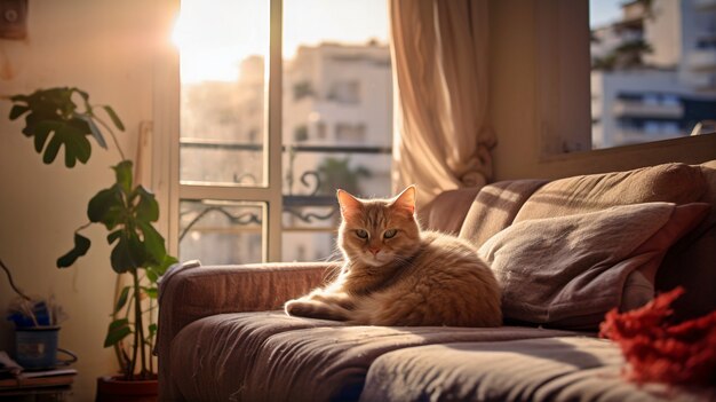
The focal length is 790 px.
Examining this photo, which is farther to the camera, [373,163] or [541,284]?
[373,163]

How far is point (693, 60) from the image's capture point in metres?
18.4

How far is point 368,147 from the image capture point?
20.7 feet

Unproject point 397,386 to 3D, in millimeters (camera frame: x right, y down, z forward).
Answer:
(72, 337, 1438)

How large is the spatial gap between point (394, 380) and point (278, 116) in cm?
256

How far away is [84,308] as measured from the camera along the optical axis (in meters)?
3.62

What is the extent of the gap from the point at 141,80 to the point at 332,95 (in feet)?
74.9

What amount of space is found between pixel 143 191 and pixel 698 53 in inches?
687

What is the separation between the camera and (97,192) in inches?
139

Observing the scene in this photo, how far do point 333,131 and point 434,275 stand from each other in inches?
961

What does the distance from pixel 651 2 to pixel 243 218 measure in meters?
16.0

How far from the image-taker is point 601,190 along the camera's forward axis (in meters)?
2.28

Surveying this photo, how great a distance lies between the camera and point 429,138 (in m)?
3.68

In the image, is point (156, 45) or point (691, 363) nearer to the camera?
point (691, 363)

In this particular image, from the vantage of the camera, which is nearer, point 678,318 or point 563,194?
point 678,318

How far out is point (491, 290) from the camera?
2.03 metres

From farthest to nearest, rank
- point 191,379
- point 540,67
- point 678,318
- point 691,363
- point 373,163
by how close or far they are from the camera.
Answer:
point 373,163
point 540,67
point 191,379
point 678,318
point 691,363

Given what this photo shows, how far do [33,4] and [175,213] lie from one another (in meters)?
1.13

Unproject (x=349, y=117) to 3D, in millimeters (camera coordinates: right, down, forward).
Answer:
(-287, -2790, 26438)

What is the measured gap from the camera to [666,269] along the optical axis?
200 cm

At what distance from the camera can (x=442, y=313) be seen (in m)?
1.96

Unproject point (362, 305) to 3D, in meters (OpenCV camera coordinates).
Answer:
(0.01, 0.29, 2.19)

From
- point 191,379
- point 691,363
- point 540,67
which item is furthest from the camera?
point 540,67
